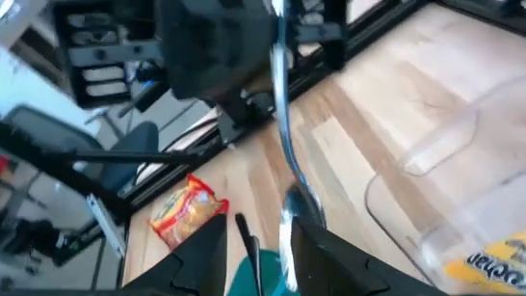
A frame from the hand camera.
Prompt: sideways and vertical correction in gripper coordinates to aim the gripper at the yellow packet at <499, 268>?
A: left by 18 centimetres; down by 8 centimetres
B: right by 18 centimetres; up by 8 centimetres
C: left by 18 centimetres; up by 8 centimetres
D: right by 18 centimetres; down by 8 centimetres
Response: D

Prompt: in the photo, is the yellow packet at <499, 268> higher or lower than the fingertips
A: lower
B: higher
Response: A

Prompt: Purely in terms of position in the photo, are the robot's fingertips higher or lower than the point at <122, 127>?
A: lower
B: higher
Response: A

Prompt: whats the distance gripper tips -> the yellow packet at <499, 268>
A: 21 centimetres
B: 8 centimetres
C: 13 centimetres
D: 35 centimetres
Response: A

